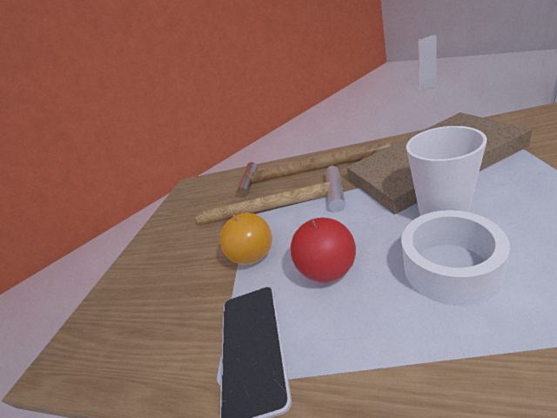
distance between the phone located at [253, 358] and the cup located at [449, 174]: 0.30 m.
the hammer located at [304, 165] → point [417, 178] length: 0.28 m.
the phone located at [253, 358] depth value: 0.31 m.
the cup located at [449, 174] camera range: 0.31 m.
